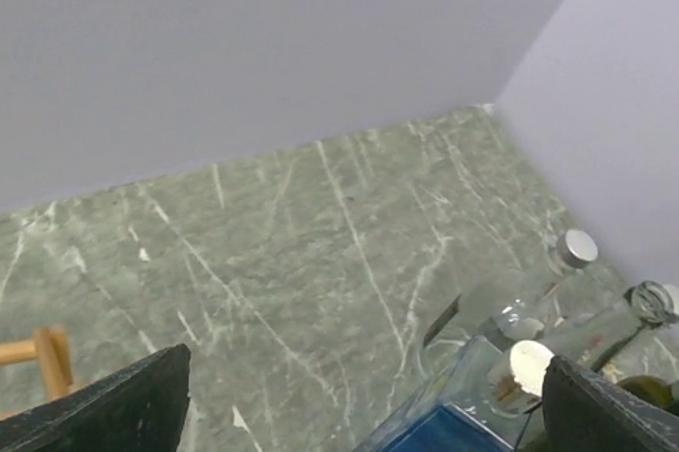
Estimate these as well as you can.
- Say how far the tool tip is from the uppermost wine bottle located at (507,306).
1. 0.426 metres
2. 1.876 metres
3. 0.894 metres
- 1. 0.426 metres
